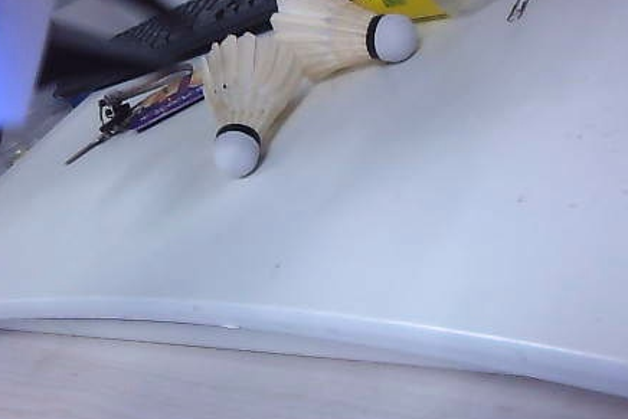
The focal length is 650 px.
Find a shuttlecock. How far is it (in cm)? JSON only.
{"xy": [333, 35], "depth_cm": 39.5}
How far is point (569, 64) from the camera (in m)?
0.30
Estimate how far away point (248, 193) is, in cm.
36.4
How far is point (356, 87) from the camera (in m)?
0.40
